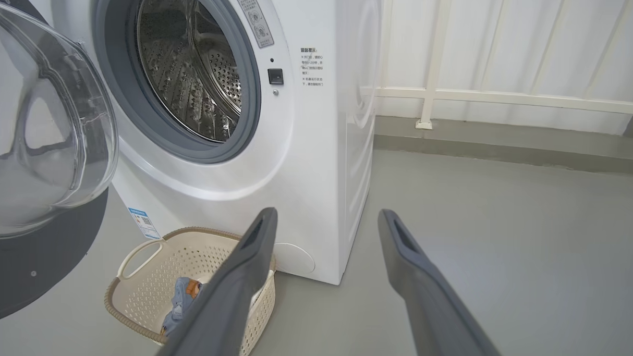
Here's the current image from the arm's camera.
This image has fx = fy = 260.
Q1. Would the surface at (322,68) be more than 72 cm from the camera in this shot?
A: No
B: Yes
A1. A

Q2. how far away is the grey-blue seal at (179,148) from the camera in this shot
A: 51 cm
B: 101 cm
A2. A

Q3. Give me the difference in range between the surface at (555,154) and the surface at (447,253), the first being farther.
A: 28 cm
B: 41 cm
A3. A

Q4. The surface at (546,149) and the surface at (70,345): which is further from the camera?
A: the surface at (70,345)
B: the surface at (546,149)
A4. B

